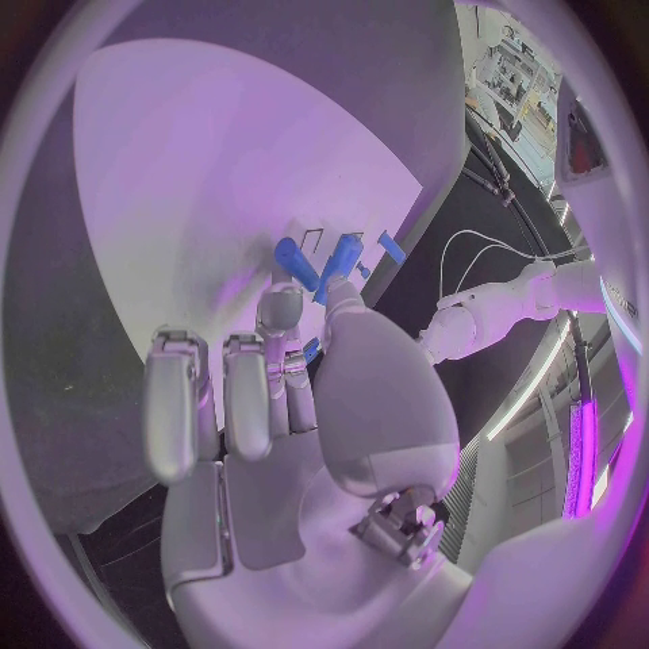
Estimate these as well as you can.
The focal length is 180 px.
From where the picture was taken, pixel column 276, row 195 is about 0.094 m away.
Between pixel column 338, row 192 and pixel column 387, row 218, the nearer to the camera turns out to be pixel column 338, row 192.
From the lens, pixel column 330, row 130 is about 0.086 m away.
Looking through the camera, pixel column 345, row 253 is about 0.145 m away.
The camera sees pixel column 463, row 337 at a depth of 0.306 m.
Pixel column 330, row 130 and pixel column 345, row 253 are 0.077 m apart.
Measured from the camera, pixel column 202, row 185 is 0.061 m away.
